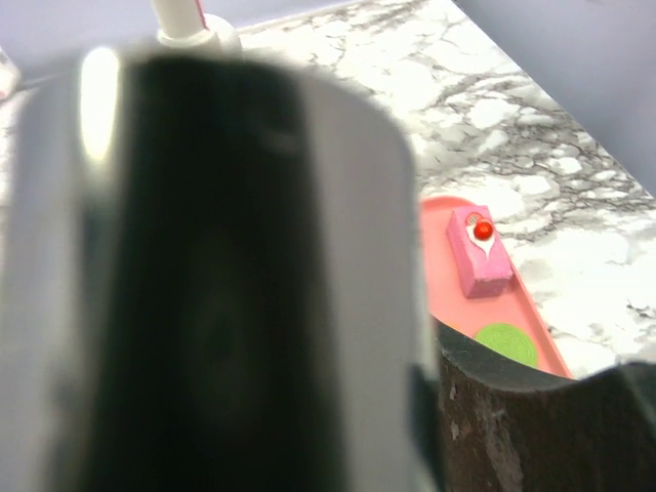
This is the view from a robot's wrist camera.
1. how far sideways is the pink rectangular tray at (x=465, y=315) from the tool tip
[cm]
10.8 centimeters to the right
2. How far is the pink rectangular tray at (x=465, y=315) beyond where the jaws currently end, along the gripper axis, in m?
0.076 meters
